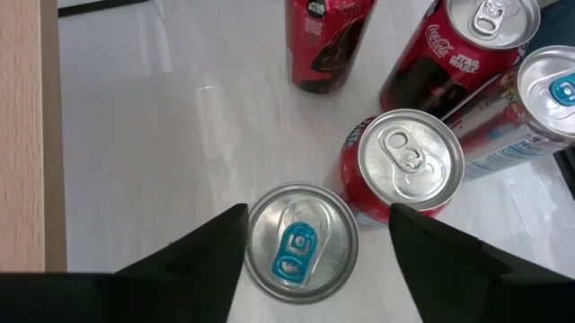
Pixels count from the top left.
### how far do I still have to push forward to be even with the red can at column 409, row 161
about 4.2 cm

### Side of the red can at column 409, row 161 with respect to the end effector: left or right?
right

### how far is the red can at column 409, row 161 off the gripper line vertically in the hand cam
0.6 cm up

